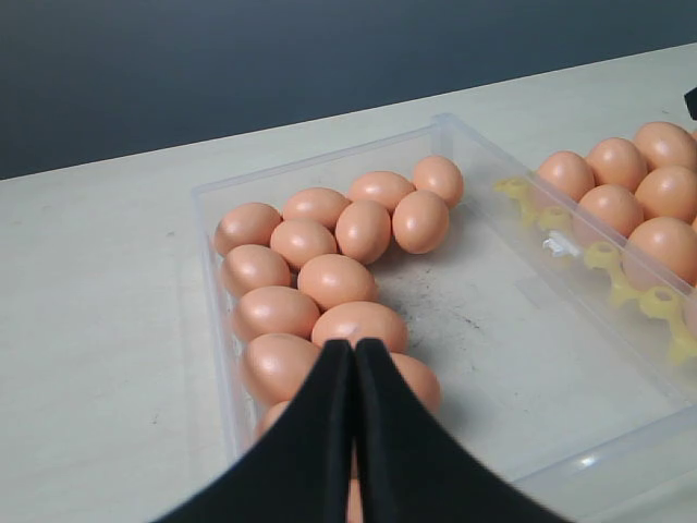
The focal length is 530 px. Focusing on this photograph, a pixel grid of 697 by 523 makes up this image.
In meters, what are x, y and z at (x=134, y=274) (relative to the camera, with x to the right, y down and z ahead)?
(-0.176, 0.030, 0.447)

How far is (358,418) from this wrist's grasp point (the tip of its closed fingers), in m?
0.021

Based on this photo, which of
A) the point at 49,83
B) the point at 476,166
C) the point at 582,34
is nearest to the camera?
the point at 476,166

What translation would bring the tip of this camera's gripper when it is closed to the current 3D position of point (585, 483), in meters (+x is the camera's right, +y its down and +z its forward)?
(0.106, 0.079, 0.126)

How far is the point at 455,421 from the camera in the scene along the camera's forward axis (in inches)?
11.69

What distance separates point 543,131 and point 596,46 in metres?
0.590

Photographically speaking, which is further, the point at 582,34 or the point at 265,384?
the point at 582,34

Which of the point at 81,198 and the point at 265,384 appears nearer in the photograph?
the point at 265,384

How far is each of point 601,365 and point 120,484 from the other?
27.8cm

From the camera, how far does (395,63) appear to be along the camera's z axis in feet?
3.124

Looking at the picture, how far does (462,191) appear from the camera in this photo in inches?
17.07

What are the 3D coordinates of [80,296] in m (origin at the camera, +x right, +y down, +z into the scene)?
(-0.211, 0.047, 0.429)

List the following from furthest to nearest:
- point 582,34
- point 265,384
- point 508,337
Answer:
point 582,34 → point 508,337 → point 265,384

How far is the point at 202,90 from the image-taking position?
2.899 ft

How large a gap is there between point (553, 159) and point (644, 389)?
0.592 ft

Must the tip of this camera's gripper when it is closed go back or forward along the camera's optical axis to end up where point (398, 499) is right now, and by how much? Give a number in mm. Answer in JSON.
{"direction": "back", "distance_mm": 58}

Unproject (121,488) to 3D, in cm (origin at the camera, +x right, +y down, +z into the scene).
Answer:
(-11.8, 13.2, 28.4)

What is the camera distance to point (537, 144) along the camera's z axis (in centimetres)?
57.1

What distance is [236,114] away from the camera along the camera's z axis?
3.061 feet

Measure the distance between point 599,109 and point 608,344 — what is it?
0.382 metres

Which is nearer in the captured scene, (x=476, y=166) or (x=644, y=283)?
(x=644, y=283)

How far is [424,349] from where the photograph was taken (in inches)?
13.51

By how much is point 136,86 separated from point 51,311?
533 millimetres

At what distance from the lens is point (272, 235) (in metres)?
0.399

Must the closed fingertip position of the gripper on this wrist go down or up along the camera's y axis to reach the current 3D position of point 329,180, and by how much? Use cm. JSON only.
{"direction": "up", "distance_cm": 8.1}

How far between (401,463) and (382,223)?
323 mm

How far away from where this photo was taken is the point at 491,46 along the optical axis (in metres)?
0.994
